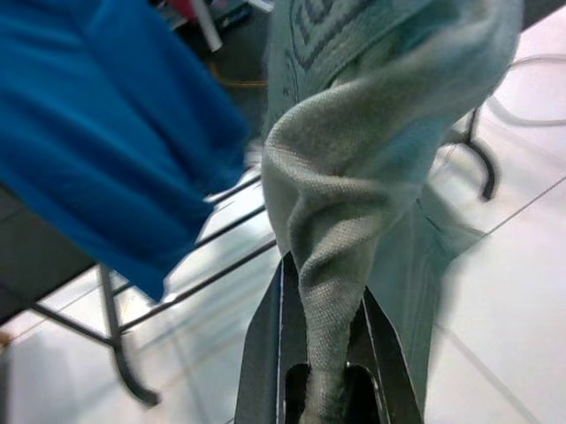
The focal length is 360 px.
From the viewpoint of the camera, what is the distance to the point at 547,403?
64.7 centimetres

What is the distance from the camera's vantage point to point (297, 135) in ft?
0.227

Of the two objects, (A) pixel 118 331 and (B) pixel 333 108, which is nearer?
(B) pixel 333 108

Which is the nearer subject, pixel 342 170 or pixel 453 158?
pixel 342 170

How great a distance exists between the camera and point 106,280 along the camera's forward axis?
38.40 inches

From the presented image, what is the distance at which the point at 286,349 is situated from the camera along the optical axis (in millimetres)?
64

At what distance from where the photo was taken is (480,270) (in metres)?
0.806

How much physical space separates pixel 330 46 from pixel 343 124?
0.019 m

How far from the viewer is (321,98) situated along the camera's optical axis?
6.8 cm

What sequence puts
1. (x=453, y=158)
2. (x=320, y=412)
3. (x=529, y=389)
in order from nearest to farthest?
(x=320, y=412) < (x=529, y=389) < (x=453, y=158)

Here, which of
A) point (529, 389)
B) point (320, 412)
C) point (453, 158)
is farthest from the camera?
point (453, 158)

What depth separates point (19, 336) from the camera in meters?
1.005

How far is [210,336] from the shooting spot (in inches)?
34.41

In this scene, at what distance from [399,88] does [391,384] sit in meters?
0.053

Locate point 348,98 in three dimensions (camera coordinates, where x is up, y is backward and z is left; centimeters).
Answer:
(2.1, -6.7, -1.2)

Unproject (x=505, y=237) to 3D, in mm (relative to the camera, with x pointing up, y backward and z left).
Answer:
(-62, -834, -514)

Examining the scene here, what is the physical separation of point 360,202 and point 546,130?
116.3 centimetres

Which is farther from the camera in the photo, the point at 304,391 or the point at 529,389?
the point at 529,389

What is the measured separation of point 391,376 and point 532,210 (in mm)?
976

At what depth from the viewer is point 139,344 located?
2.987 ft

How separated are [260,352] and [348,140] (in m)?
0.043

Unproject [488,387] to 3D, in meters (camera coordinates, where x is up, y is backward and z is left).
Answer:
(-0.338, -0.682, -0.388)

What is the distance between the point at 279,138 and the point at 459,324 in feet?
2.687
